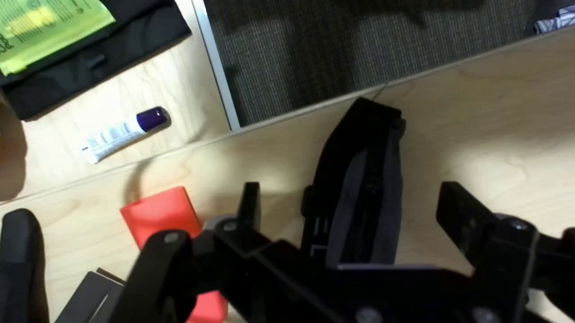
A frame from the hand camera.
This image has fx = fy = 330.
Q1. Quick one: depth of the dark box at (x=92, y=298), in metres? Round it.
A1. 0.24 m

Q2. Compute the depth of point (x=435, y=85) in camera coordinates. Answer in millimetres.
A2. 220 mm

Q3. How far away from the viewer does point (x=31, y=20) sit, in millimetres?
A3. 263 mm

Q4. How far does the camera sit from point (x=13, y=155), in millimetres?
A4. 301 mm

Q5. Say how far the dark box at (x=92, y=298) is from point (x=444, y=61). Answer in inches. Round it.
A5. 40 in

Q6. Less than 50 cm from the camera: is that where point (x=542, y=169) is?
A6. yep

